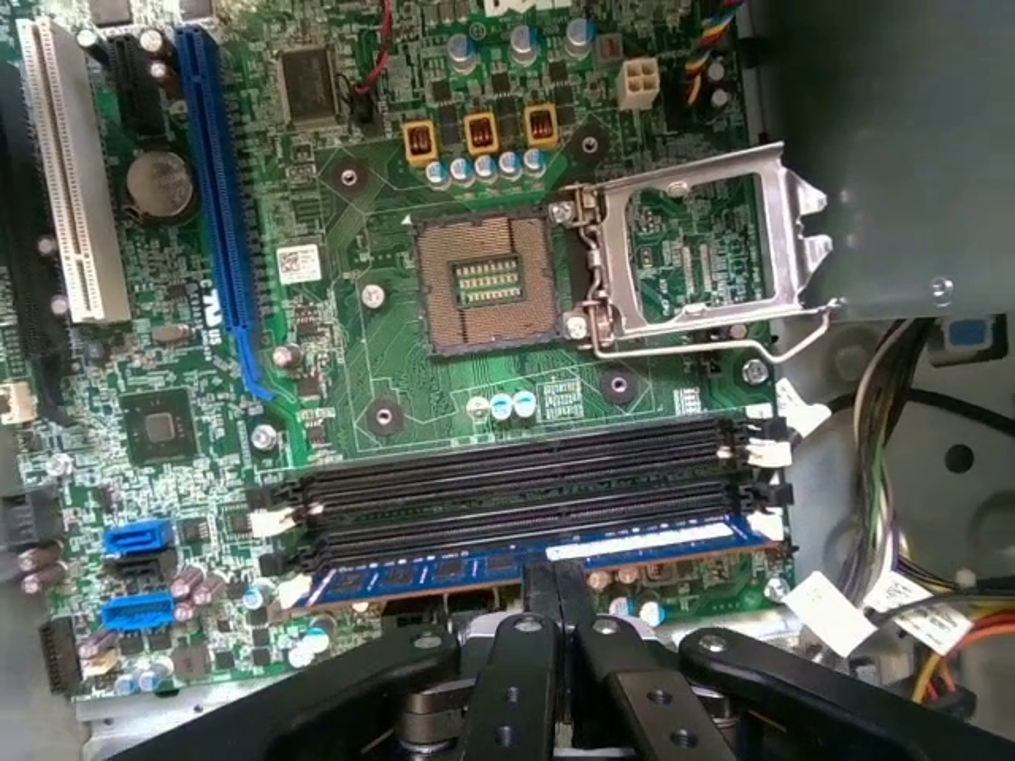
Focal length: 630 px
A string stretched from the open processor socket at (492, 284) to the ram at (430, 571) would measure 4 inches.
